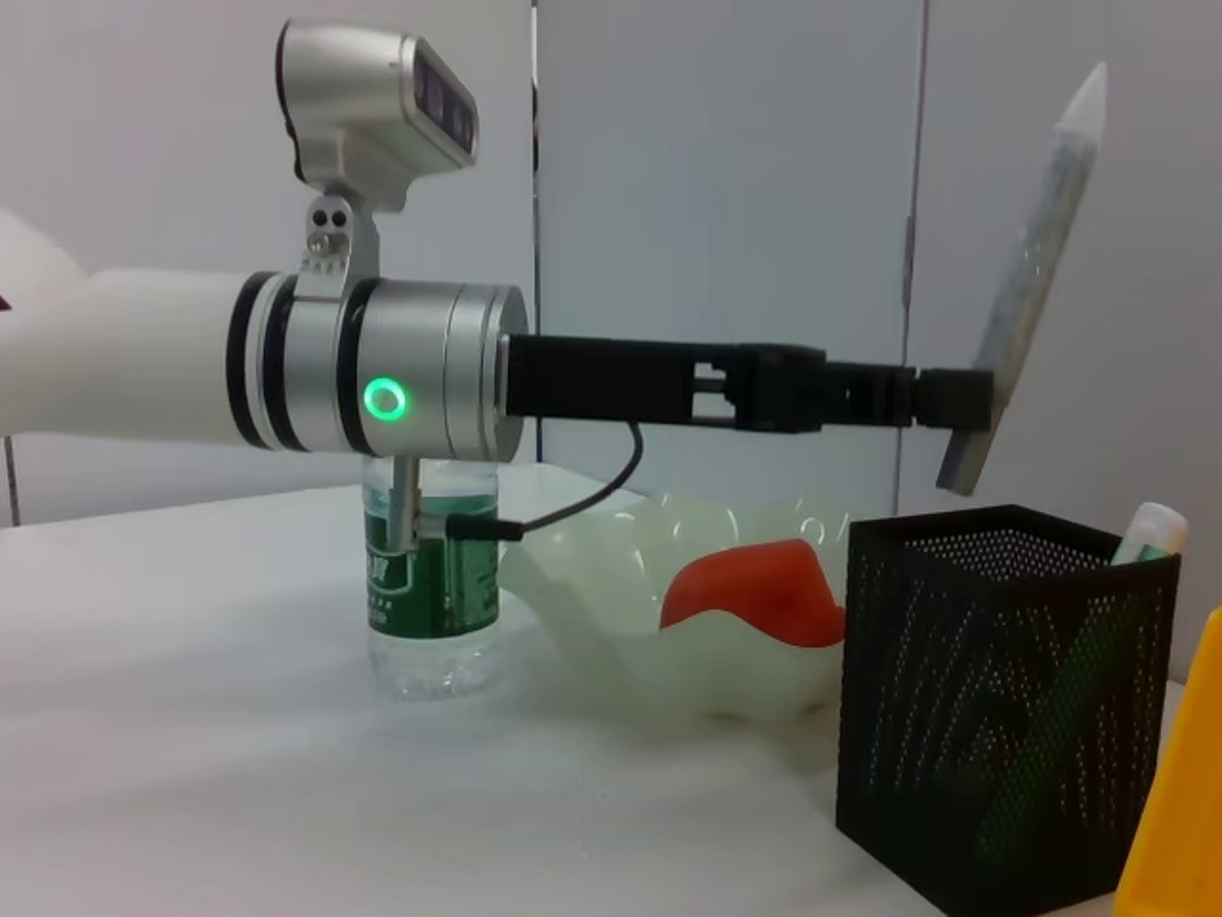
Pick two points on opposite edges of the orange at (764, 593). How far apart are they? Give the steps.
Physical size: about 7.3 cm
Opposite edges: (667, 593), (831, 593)
Size in the image = 831 - 667 = 164 px
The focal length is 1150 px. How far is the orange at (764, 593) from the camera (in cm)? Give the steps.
Depth = focal length * physical size / size in the image = 1150 * 7.3 / 164 = 51.2 cm
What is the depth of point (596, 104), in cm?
88.4
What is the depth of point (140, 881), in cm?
37.4
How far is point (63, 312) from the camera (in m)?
0.37
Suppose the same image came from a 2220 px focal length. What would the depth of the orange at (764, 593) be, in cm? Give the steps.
Depth = focal length * physical size / size in the image = 2220 * 7.3 / 164 = 98.8 cm
